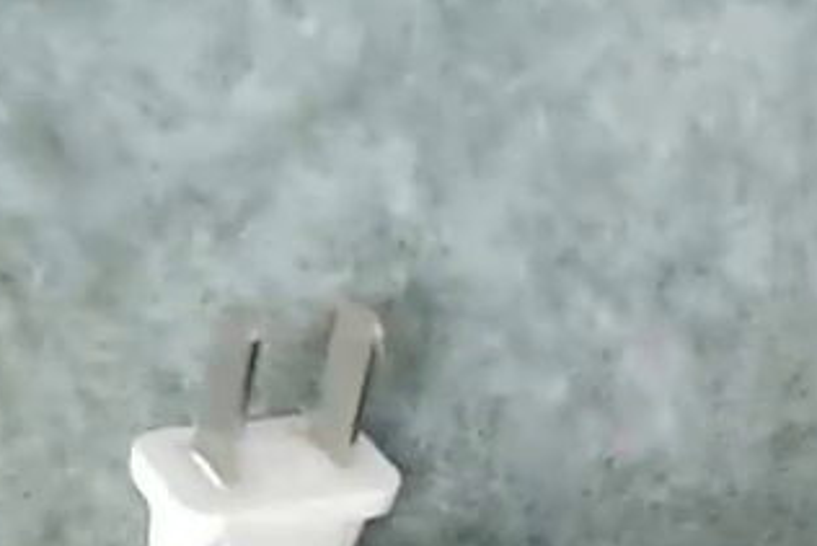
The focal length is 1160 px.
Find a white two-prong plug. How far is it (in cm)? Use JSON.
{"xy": [259, 505], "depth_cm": 11.5}
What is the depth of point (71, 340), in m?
0.12
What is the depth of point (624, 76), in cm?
11.3
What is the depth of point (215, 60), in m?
0.11
